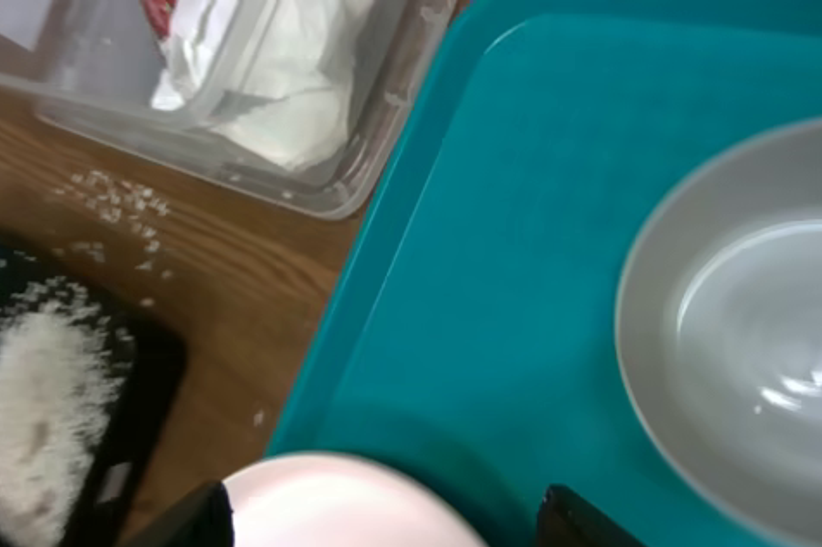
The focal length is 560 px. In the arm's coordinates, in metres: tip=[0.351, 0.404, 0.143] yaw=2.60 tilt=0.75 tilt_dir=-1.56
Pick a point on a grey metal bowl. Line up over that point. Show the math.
Grey metal bowl: pixel (779, 294)
Where the gripper would land: (544, 458)
Error right in the image ≈ 0.084 m
Error up in the image ≈ 0.059 m
Image right, in the arm's axes = (cos(yaw), sin(yaw)) = (cos(2.60), sin(2.60)) = (-0.857, 0.516)
Image up, in the arm's axes = (-sin(yaw), cos(yaw)) = (-0.516, -0.857)
Move = error right × image right + error up × image up = 0.084 × (-0.857, 0.516) + 0.059 × (-0.516, -0.857) = (-0.102, -0.007) m
Goal = tip + move = (0.351, 0.404) + (-0.102, -0.007) = (0.249, 0.397) m
Length of the move = √((-0.102)² + (-0.007)²) = 0.102 m
Lined up to begin with (within 0.02 m)? 0.102 ≥ 0.02, so no
